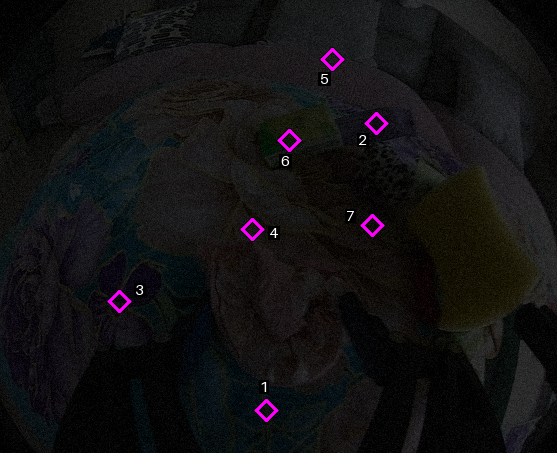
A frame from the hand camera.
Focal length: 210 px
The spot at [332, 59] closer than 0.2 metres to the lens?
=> no
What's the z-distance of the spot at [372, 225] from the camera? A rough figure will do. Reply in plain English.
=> 0.16 metres or so.
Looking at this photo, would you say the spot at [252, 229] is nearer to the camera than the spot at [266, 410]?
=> no
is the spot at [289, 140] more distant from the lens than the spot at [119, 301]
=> yes
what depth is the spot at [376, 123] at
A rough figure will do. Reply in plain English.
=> Looks like 0.15 metres.
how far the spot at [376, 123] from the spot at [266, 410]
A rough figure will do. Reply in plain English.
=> I'd say 0.22 metres.
